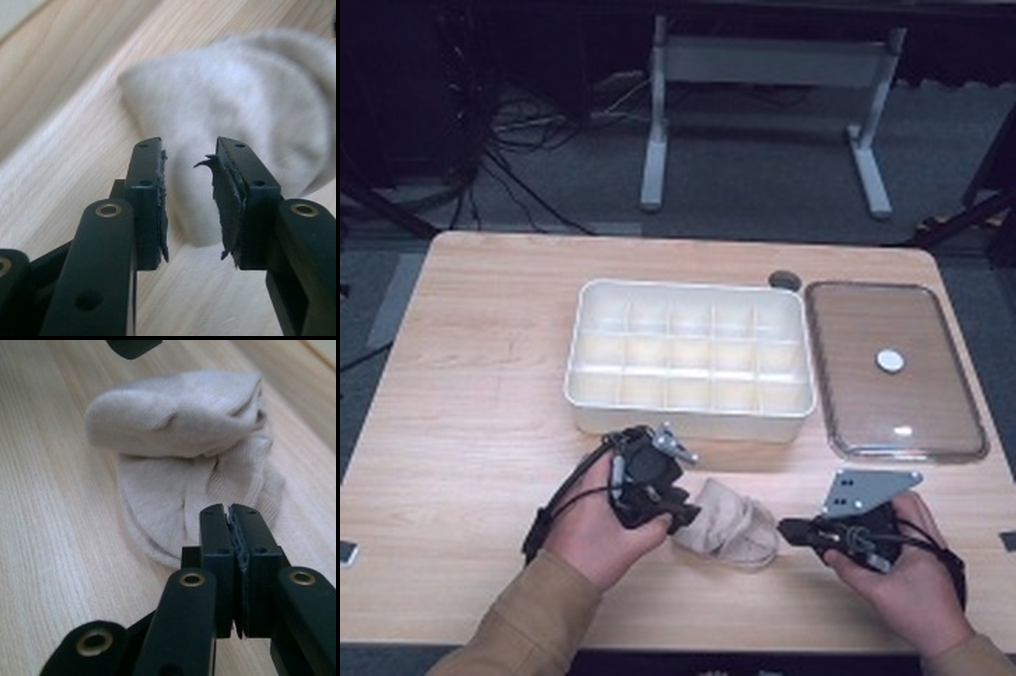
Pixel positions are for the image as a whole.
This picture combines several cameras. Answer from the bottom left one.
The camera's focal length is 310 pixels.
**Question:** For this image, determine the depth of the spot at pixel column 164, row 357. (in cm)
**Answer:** 21.0

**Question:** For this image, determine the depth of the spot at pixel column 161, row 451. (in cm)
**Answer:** 13.7

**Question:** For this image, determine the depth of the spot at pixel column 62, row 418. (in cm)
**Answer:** 19.3

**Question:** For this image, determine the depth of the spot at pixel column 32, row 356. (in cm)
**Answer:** 22.7

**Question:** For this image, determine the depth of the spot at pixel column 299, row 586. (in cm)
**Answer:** 5.8

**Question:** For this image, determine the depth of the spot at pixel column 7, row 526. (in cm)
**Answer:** 16.1

